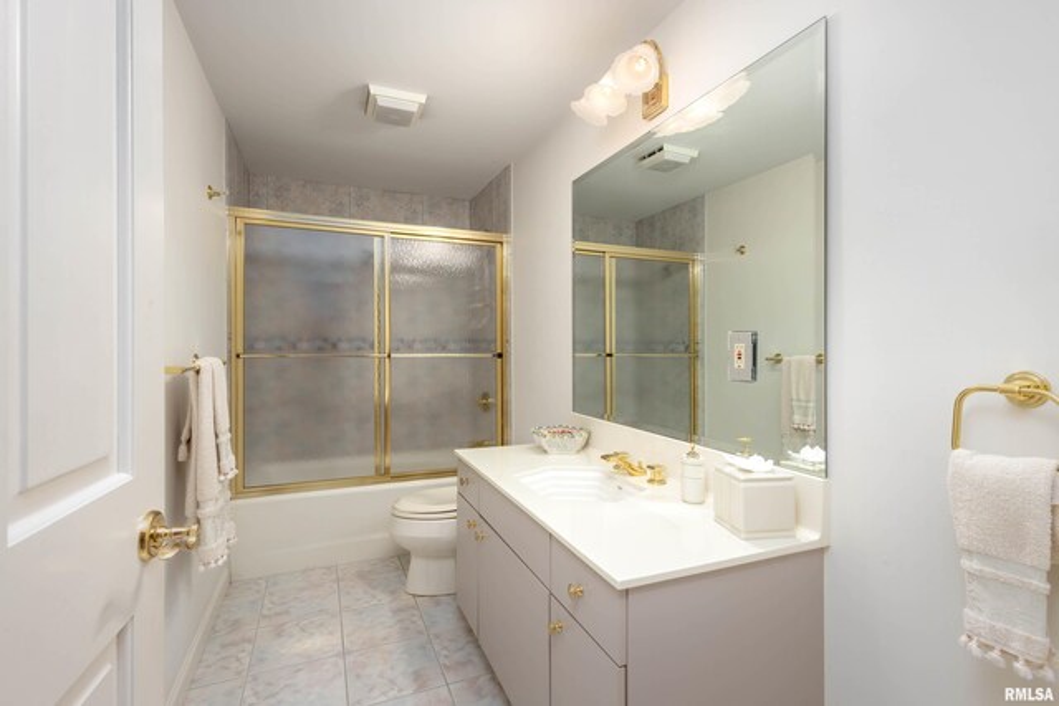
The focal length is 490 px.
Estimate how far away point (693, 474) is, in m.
1.444
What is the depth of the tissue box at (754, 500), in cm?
117.2
